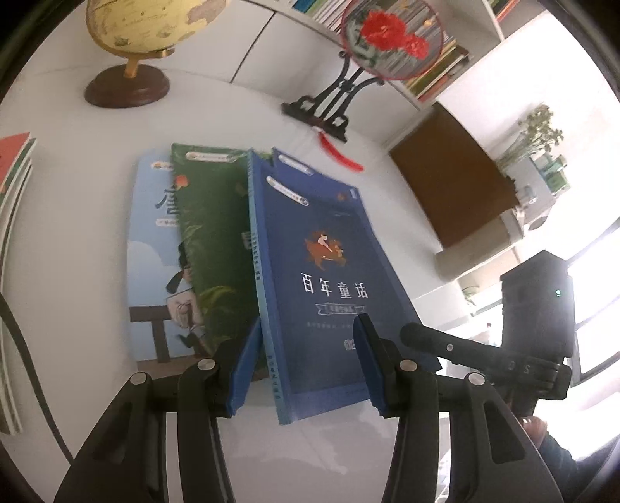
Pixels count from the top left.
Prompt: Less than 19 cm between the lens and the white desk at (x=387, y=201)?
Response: nope

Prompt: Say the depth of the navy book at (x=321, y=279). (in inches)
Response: about 7.1 in

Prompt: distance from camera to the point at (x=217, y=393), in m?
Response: about 0.064 m

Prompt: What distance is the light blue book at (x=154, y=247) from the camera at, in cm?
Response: about 14.8 cm

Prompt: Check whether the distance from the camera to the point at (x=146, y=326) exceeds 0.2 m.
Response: nope

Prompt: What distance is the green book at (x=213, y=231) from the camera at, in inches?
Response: about 7.1 in

